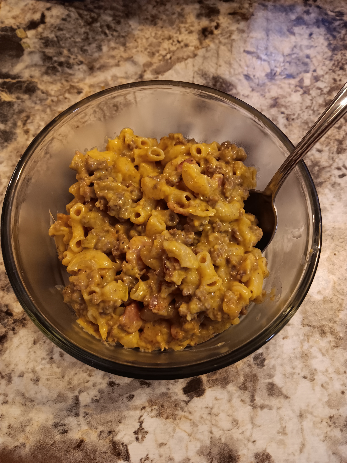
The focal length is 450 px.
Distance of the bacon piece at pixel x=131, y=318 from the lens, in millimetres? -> 230 millimetres.
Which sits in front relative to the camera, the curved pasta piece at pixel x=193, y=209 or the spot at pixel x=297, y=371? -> The curved pasta piece at pixel x=193, y=209.
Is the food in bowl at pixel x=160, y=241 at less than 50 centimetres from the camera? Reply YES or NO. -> YES.
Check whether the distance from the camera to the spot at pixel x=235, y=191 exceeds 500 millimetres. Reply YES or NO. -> NO.
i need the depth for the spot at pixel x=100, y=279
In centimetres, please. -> 22.5 centimetres.
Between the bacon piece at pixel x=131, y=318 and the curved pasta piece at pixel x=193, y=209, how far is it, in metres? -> 0.065 metres.
